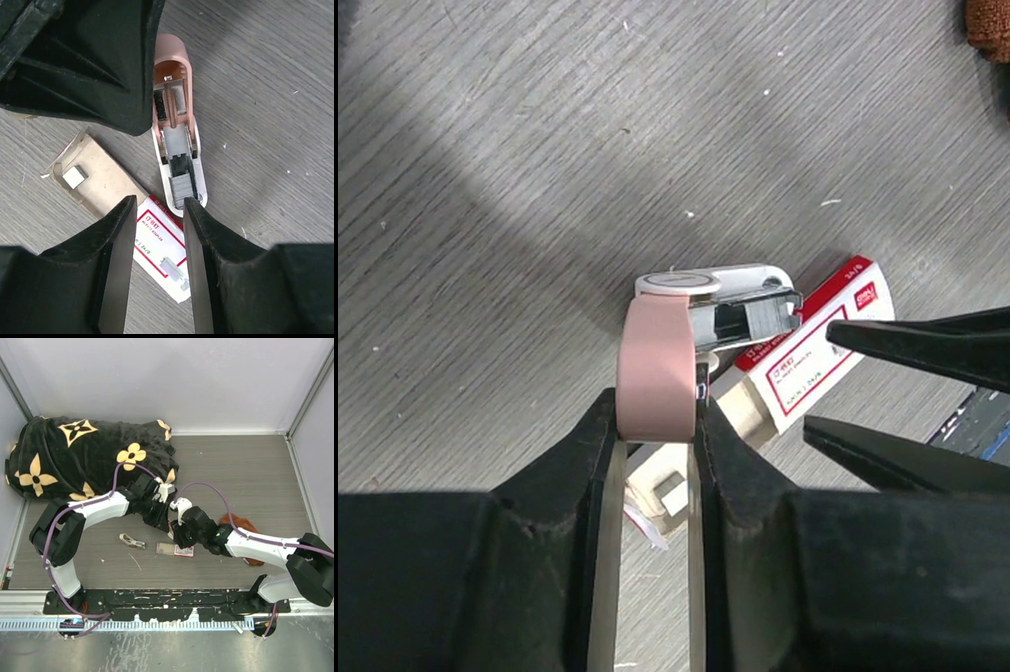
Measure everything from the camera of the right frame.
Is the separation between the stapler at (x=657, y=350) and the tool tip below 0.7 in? No.
